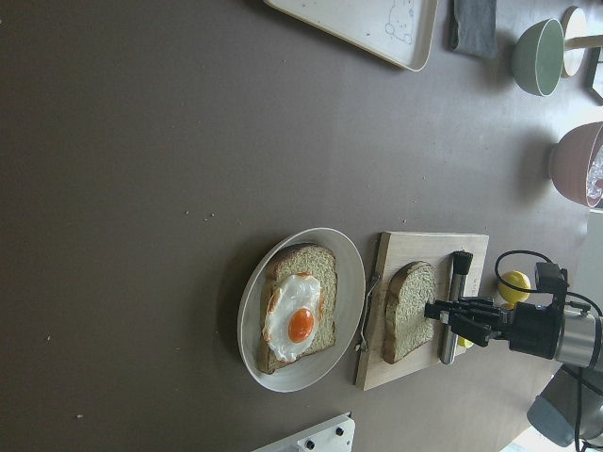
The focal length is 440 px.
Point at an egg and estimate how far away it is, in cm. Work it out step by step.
Position in the image: (296, 305)
Edges: (279, 359), (307, 273)
Size in the image = sqrt((307 - 279)^2 + (359 - 273)^2) = 90 px
Real size ≈ 10.1 cm
Distance from the camera = focal length * real size / size in the image = 440 * 10.1 / 90 = 49.4 cm
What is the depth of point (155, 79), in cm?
36.7
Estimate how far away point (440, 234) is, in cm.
72.4
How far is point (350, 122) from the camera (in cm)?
54.1
